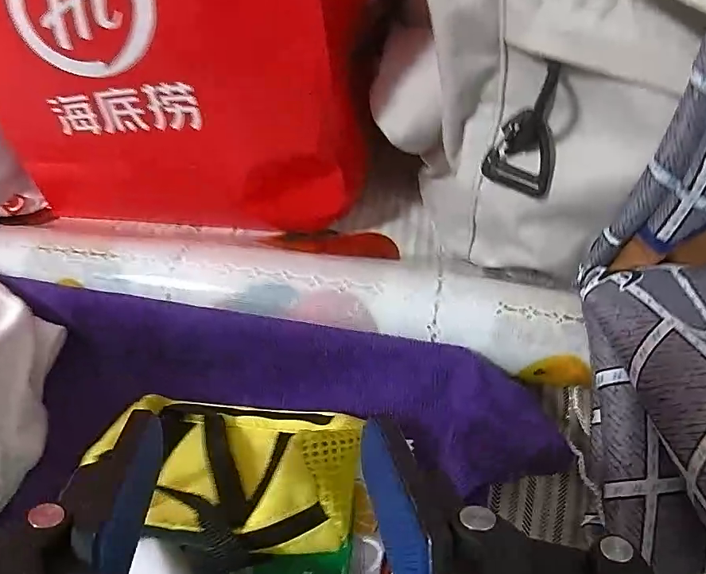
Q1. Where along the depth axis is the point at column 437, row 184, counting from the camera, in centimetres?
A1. Approx. 26.2 cm

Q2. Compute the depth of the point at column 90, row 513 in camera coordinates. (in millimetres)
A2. Approx. 68 mm

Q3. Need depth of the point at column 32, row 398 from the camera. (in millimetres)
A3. Approx. 199 mm

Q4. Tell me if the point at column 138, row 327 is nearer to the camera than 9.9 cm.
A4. No

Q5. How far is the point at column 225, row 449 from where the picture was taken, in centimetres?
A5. Approx. 16.9 cm

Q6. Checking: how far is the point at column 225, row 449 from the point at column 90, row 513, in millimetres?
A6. Approx. 103 mm

